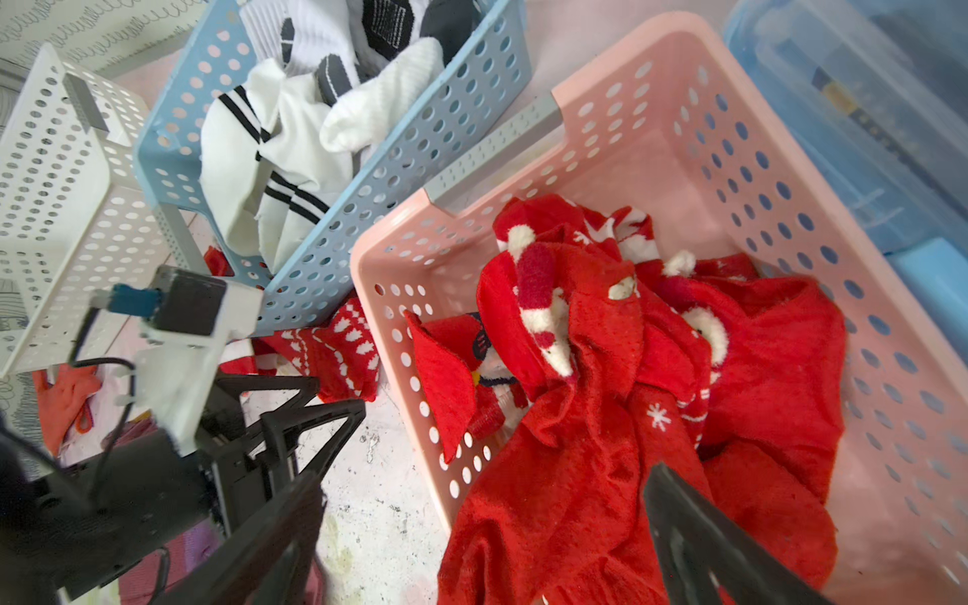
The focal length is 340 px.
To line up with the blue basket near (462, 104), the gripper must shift left.
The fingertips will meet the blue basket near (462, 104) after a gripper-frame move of 1.3 cm to the left, 9.3 cm up and 17.7 cm forward.
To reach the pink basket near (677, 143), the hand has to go right.
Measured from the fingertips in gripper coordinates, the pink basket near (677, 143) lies 11.9 cm to the right, 7.3 cm up and 16.2 cm forward.
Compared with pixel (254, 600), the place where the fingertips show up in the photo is higher.
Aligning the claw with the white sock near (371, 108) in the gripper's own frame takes 6.4 cm to the left and 9.1 cm up.
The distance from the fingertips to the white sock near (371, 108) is 19.1 cm.
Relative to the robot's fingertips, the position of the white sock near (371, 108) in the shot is higher.
